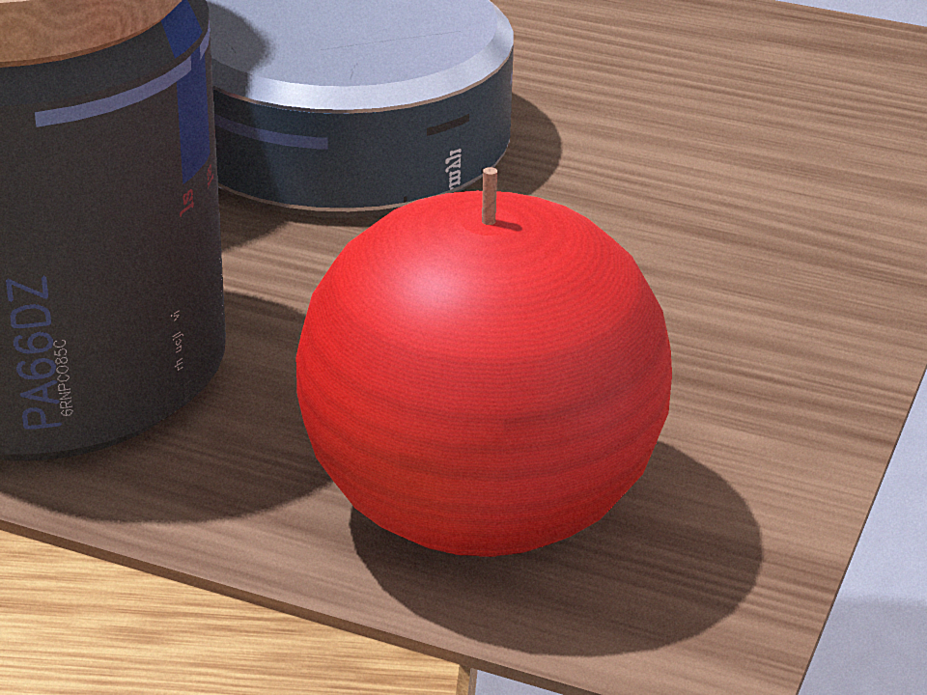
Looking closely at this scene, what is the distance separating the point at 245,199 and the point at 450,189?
50 millimetres

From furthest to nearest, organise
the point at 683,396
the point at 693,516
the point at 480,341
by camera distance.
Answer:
the point at 683,396 → the point at 693,516 → the point at 480,341

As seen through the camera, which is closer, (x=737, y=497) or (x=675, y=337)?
(x=737, y=497)

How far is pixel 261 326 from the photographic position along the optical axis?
44.7cm

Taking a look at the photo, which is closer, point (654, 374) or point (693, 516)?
point (654, 374)

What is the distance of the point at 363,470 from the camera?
1.165 feet

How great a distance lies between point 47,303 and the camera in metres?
0.378

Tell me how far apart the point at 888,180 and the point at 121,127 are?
0.221 meters

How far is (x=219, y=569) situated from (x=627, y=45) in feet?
0.828

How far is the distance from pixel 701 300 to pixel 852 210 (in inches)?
2.35

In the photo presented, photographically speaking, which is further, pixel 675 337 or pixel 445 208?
pixel 675 337

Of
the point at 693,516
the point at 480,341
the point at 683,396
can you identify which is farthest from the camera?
the point at 683,396

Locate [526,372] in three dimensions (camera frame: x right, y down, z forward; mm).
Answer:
(11, 4, 343)

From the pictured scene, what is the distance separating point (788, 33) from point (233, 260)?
19.8 cm

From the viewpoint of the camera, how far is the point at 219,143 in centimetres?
48.5

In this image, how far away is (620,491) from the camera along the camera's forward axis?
1.195 ft

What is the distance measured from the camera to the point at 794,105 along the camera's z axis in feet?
1.786

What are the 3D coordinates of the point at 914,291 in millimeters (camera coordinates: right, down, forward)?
(104, -13, 465)

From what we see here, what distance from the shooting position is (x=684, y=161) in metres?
0.516

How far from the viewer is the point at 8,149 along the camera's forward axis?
1.180ft

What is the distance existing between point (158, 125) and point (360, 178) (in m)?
0.109

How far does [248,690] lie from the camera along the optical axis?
0.353 metres

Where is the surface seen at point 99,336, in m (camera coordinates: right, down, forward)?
(-0.069, -0.002, 0.386)
